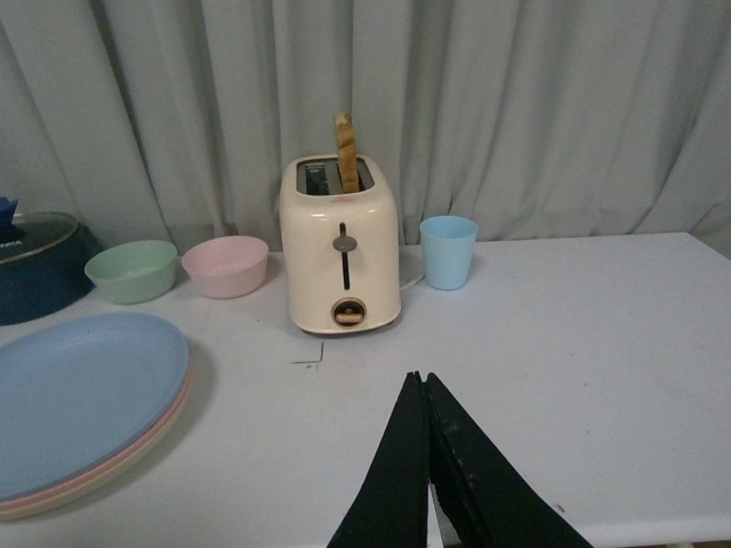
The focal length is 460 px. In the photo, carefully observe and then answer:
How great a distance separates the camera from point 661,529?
13.19 inches

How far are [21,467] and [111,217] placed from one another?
39.5cm

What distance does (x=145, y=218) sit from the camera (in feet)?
2.25

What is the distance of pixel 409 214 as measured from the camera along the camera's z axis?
2.311 ft

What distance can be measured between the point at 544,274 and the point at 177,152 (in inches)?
21.58

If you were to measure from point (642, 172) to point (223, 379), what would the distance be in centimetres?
66.8

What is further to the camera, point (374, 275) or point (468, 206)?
point (468, 206)

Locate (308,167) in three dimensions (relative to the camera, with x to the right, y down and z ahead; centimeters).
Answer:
(-7.6, -14.9, 60.5)

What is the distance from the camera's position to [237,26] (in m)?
0.54

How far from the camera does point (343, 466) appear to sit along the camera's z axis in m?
0.38

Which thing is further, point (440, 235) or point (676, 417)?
point (440, 235)

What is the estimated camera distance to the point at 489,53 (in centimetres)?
56.7

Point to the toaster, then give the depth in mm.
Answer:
[340, 244], 453 mm

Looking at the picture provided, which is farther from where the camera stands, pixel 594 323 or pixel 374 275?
pixel 594 323

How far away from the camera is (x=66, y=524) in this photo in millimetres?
348

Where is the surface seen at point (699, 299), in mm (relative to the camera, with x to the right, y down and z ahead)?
(437, 26, 590)

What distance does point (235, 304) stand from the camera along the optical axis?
2.004 ft

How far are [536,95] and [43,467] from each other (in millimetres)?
691
